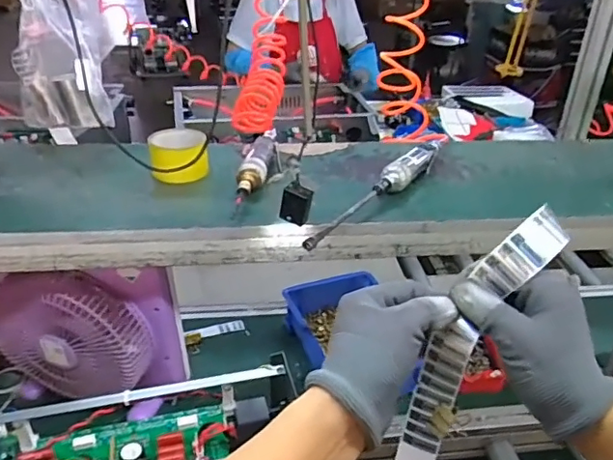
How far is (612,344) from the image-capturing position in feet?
3.39

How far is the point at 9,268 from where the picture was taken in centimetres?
73.4

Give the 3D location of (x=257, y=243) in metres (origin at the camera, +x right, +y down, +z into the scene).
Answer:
(-0.067, 0.018, 0.766)

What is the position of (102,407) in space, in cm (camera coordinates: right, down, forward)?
(-22.5, 19.7, 62.4)

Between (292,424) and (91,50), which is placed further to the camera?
(91,50)

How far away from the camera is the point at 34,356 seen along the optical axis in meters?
0.90

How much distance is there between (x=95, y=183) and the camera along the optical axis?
32.37 inches

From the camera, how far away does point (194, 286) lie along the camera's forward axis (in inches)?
51.88

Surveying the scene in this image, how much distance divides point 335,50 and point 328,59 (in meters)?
0.05

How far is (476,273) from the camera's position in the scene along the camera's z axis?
38.0 centimetres

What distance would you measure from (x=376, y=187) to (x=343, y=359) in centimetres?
50.5

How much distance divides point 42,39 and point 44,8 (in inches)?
1.87

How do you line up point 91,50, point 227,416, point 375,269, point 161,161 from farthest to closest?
point 375,269 > point 91,50 > point 161,161 > point 227,416

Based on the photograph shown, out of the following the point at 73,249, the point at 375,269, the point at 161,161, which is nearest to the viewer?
the point at 73,249

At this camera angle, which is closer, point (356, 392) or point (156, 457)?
point (356, 392)

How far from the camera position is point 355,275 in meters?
1.19

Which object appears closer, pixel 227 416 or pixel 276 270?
pixel 227 416

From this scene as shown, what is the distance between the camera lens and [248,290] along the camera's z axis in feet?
4.28

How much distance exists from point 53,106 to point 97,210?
0.29 m

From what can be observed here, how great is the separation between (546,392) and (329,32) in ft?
6.17

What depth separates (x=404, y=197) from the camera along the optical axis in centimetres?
85.3

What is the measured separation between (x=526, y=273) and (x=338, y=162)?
61.2 cm

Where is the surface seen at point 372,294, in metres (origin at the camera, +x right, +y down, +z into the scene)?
(0.046, 0.045, 0.382)
